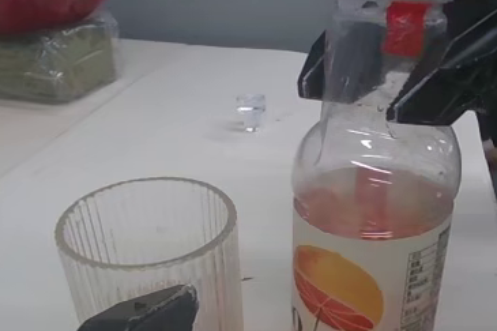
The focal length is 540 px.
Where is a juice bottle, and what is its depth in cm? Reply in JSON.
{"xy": [375, 181], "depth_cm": 17.3}
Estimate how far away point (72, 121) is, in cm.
51.9
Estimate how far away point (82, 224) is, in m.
0.215
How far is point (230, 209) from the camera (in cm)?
22.0
